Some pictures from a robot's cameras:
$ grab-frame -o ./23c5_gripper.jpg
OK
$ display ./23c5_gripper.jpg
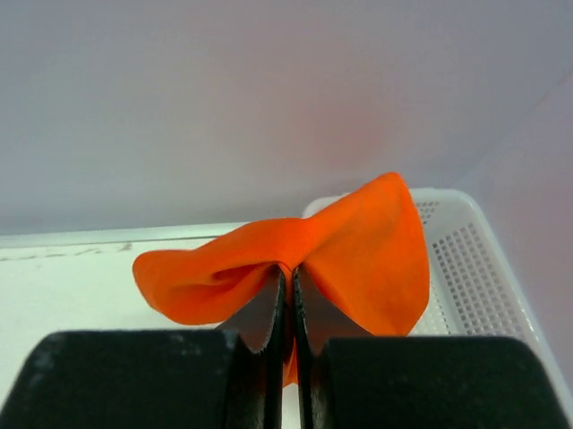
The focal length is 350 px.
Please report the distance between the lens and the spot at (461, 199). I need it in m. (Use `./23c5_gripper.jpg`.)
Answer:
0.505
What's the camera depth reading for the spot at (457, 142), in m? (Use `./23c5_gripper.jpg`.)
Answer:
0.439
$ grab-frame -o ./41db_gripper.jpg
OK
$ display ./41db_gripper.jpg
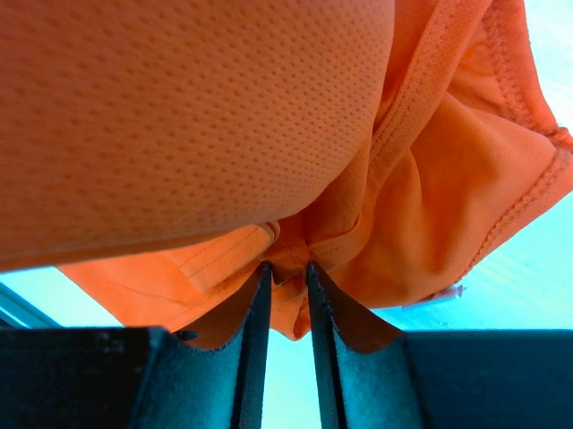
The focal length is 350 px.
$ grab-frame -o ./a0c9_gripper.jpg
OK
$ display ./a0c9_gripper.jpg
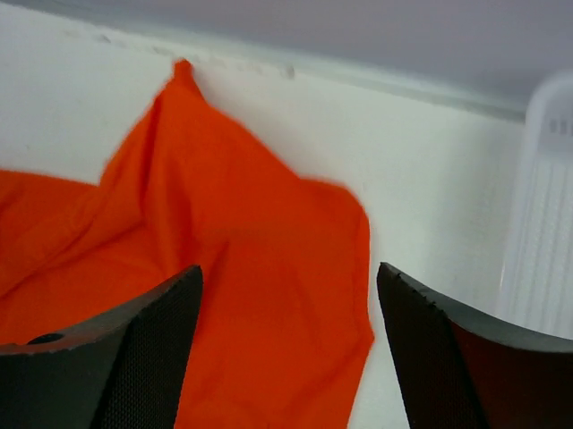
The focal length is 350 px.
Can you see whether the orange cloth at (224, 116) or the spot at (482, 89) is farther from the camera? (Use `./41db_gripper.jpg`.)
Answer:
spot at (482, 89)
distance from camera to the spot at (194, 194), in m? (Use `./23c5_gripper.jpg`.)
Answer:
0.440
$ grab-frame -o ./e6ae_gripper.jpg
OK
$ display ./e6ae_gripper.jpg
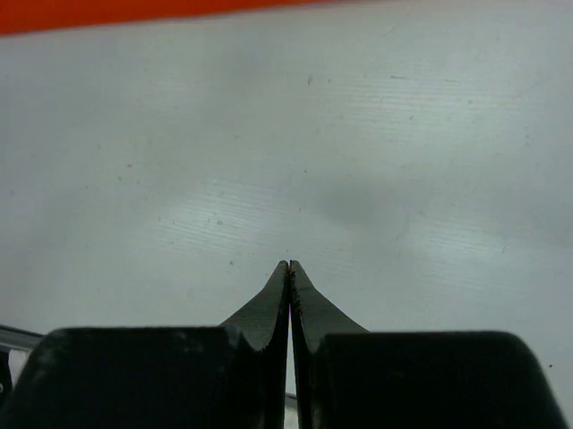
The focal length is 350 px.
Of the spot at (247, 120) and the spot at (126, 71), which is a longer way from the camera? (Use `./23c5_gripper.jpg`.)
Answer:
spot at (247, 120)
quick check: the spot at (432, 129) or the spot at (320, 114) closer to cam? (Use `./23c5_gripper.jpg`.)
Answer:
spot at (320, 114)
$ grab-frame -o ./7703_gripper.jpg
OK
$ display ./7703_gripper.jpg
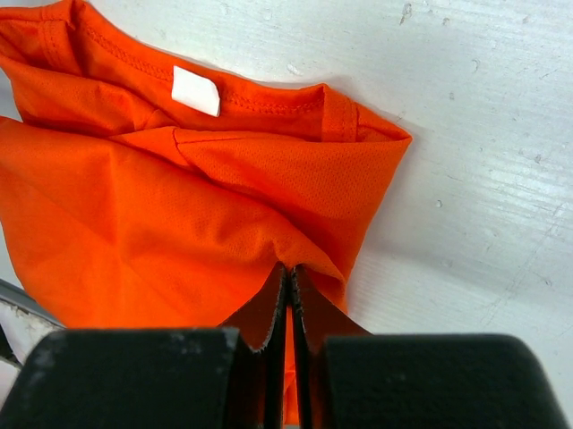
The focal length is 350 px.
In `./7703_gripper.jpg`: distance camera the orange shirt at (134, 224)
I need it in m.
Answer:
0.169
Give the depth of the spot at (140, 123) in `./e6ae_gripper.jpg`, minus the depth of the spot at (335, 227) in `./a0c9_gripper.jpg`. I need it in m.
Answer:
-0.093
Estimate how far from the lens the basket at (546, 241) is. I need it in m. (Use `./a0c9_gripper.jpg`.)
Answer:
0.384
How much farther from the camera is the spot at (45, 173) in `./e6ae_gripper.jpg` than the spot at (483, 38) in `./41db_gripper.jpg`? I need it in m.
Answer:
0.198
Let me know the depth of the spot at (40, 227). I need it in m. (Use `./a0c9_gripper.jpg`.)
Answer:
0.393
